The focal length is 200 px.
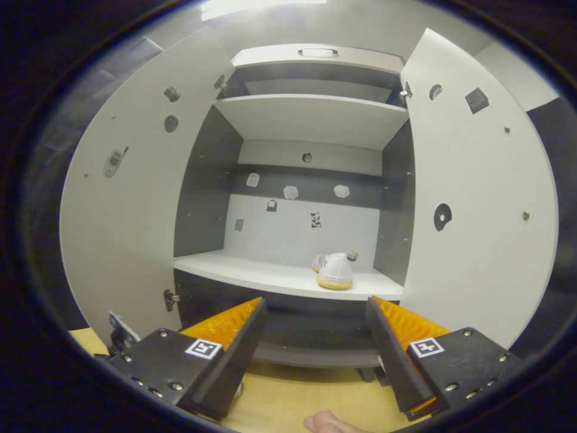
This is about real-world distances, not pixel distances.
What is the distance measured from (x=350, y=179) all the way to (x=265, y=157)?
286mm

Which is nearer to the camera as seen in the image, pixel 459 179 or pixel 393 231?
pixel 459 179

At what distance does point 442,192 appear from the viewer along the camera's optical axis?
199 millimetres

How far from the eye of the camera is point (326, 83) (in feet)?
1.464

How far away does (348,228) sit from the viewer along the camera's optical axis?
555 millimetres

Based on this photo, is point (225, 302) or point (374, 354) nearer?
point (374, 354)

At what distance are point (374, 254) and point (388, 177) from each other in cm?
26.9

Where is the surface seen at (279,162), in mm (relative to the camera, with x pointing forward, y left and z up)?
(602, 32, 198)

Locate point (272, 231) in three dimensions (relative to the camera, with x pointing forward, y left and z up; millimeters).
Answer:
(588, 50, -51)

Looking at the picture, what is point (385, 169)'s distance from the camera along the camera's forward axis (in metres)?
0.514

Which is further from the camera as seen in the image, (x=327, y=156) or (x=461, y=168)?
(x=327, y=156)

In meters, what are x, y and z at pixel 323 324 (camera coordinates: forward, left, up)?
(0.446, -0.085, -0.338)

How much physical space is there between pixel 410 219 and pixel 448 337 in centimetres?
32.3

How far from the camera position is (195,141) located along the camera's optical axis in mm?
376

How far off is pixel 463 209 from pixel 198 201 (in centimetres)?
52.2

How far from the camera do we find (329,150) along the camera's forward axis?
584mm

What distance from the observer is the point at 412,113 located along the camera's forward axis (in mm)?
287

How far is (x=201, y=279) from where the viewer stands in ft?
1.524

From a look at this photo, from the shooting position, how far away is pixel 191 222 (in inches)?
16.94

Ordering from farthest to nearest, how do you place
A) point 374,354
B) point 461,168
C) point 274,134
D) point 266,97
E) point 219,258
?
point 274,134
point 219,258
point 266,97
point 374,354
point 461,168

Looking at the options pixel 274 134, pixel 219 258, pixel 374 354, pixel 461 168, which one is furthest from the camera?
pixel 274 134

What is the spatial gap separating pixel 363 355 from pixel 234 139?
2.470 ft

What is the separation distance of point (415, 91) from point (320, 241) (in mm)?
526
